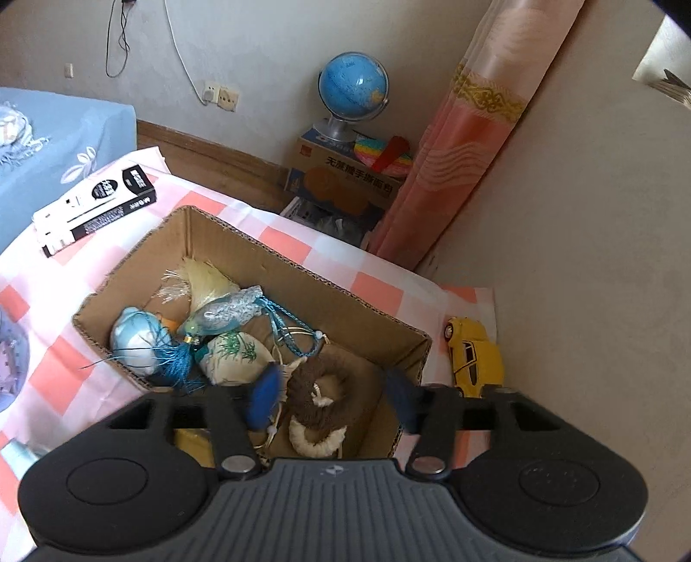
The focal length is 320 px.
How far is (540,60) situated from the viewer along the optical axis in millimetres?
391

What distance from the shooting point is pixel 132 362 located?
179 millimetres

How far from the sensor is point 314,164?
904 millimetres

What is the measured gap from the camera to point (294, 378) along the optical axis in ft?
0.755

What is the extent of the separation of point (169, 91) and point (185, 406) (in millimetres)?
1483

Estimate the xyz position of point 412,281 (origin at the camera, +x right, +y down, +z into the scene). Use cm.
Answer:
(9.2, -1.7, 37.0)

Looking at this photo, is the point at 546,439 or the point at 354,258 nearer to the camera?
the point at 546,439

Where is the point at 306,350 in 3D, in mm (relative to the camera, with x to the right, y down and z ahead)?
(-23, 47, 272)

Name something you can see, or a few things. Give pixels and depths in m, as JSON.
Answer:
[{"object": "brown fabric scrunchie", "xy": [318, 391], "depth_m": 0.244}, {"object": "open brown cardboard box", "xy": [302, 277], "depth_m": 0.244}]

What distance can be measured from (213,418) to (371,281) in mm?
287

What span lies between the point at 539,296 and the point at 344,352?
22.9cm

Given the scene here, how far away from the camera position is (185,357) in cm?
19.8

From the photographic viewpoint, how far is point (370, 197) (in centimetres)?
92.2

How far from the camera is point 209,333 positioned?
216 millimetres

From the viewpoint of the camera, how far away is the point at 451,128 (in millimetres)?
559

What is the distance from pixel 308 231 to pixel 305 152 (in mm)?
631

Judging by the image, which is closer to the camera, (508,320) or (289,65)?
(508,320)

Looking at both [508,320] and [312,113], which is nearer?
[508,320]
